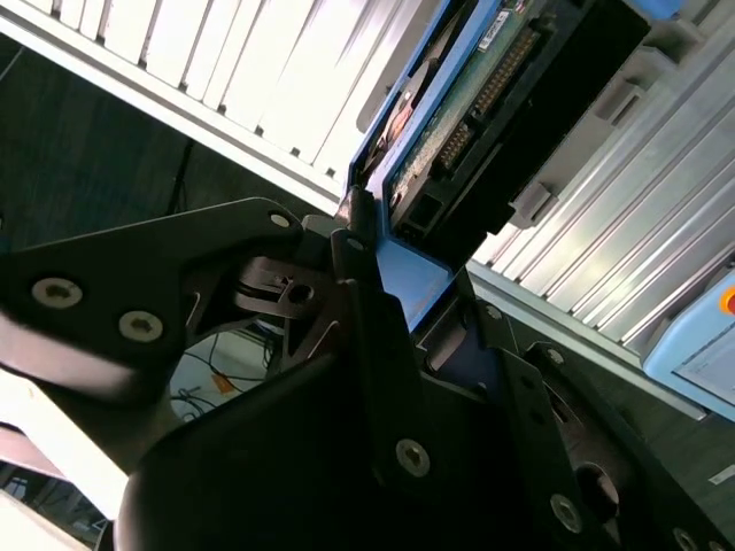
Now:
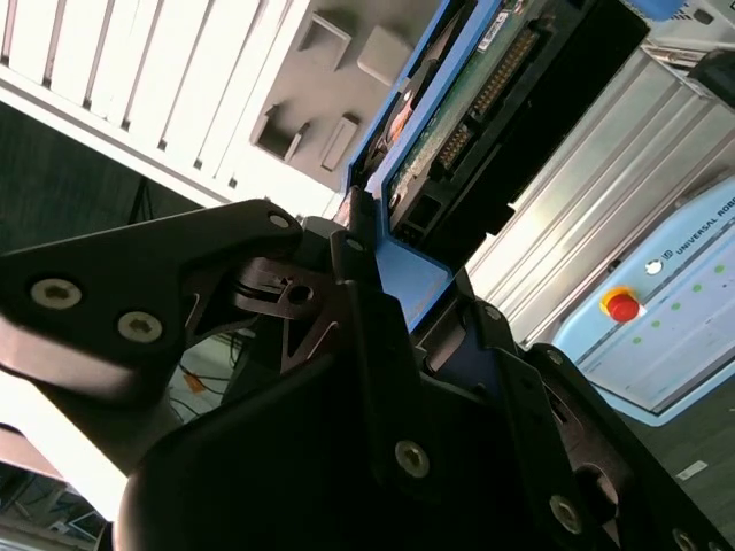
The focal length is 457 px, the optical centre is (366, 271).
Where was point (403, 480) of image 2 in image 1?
on the gripper
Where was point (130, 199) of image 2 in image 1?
[163, 195]
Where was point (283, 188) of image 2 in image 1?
hidden
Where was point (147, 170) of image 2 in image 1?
[241, 157]
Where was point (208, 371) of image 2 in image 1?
[238, 371]
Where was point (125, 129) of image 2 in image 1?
[221, 113]
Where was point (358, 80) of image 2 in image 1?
hidden
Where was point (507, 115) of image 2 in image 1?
moved
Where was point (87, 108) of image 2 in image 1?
[182, 91]
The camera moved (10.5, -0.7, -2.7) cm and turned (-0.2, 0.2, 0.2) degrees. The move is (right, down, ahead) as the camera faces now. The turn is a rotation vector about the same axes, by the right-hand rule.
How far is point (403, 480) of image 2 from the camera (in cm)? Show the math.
In image 1: it moves with the camera, so can't triangulate
Depth: about 6.5 cm
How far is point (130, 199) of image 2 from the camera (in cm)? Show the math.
In image 1: (163, 195)
Lens distortion: small
Without the rotation = (163, 195) rotated by (0.2, -0.2, -0.2) degrees = (161, 194)
Disparity in x = 161 - 130 = 31 px
Pixels from centre = 161 - 366 = -205 px
Depth = (focal length * move right - pixels from centre * move ahead) / disparity = (457 * 10.5 - (-205) * (-2.7)) / 31 = (4798.5 - 553.5) / 31 = 4245 / 31 = 136.9 cm
